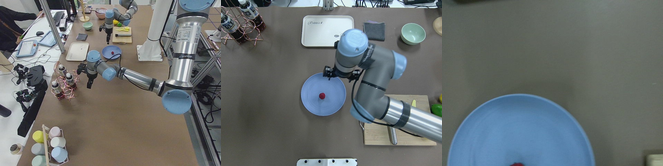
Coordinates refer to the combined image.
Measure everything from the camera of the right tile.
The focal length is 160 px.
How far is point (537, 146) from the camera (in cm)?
25.6
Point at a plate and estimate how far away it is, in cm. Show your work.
Pixel: (521, 131)
Endpoints: (457, 130), (583, 130)
Span in pixels = 583 − 457 = 126 px
Actual span ≈ 18.9 cm
Depth = focal length × actual span ÷ span in pixels = 160 × 18.9 ÷ 126 = 24.0 cm
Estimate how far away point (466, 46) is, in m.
0.274
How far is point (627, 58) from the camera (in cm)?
24.8
